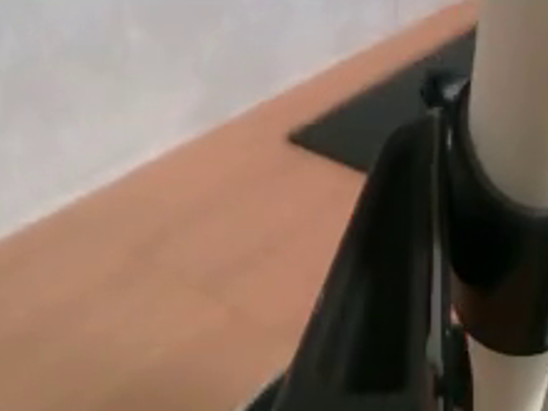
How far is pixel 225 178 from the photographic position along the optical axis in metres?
0.745

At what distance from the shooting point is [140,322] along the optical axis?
2.009 feet

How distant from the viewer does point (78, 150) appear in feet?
2.426

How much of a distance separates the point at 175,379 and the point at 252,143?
26.7cm

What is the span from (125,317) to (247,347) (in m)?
0.093

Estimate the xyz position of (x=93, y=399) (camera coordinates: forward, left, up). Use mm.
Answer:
(552, 109, -122)

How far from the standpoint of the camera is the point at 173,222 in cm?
70.6

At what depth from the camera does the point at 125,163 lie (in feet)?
2.552

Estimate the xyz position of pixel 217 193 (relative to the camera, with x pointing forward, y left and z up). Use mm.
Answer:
(731, 45, 11)

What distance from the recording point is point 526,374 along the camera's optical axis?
0.126m

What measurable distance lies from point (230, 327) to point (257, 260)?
3.15 inches

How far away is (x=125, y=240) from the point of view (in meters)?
0.697

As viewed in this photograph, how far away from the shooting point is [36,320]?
621 mm

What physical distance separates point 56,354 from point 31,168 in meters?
0.190

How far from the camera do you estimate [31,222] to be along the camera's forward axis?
734mm

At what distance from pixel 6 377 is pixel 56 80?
243 mm

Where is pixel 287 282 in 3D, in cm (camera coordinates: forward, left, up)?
(64.6, -1.3, -6.0)
